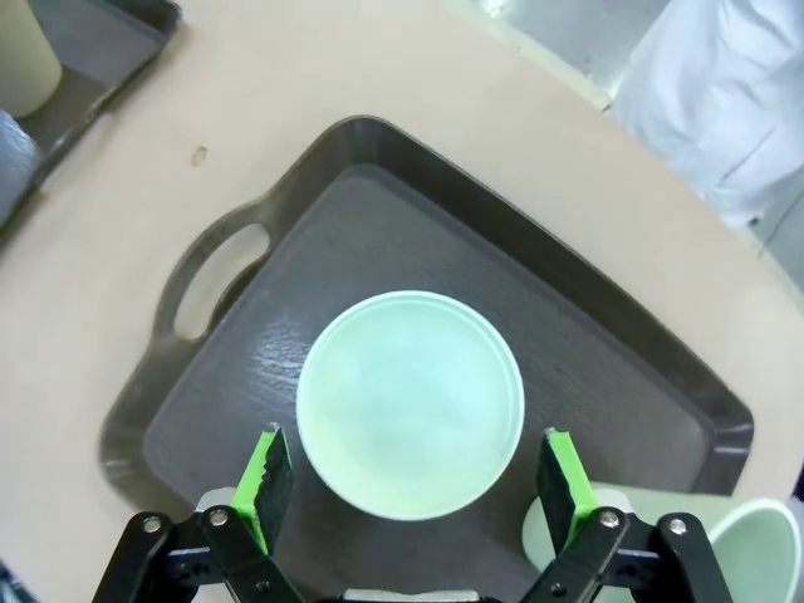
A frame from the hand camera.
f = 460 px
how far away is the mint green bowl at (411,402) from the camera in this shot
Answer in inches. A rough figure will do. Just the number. 9
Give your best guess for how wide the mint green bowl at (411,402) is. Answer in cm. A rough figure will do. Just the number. 12
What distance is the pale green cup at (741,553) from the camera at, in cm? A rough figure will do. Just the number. 15
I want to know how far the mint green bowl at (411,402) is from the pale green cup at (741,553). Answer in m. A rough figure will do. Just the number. 0.19
